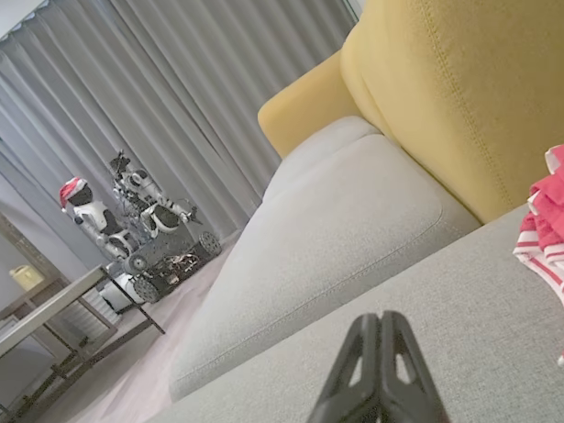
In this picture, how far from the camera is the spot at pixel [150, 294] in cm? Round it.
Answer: 347
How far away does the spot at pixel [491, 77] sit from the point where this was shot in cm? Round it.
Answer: 50
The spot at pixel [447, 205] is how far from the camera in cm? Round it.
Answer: 67
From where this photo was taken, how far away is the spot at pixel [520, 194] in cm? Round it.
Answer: 54
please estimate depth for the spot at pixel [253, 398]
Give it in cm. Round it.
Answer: 39
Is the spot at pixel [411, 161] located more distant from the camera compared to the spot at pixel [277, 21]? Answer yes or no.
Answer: no
